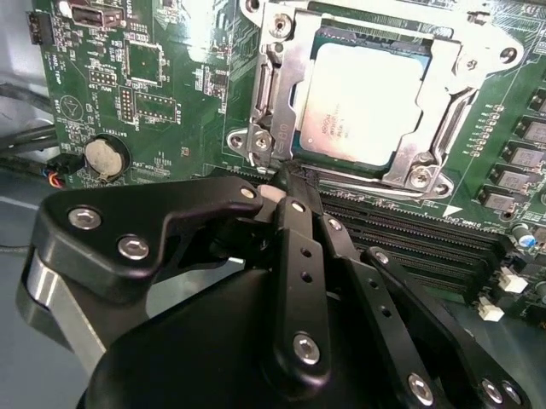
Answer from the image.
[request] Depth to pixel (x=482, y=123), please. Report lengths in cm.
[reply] 13.2 centimeters
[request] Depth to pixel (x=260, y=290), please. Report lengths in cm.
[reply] 8.2 centimeters
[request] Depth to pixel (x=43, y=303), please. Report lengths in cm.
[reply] 7.2 centimeters
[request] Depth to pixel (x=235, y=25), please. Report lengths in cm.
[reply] 13.1 centimeters
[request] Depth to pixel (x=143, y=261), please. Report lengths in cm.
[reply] 6.7 centimeters
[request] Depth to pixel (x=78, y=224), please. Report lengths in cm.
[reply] 6.7 centimeters
